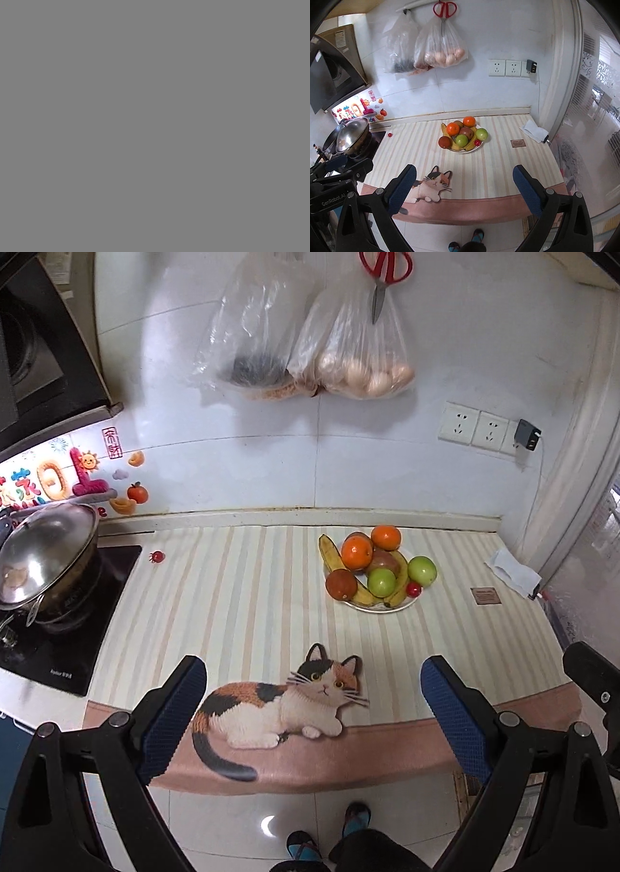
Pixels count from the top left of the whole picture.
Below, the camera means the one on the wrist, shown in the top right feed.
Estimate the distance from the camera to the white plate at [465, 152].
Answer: 50.5 centimetres
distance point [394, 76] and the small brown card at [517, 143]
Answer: 74.0 centimetres
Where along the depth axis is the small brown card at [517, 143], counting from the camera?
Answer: 54.4 centimetres
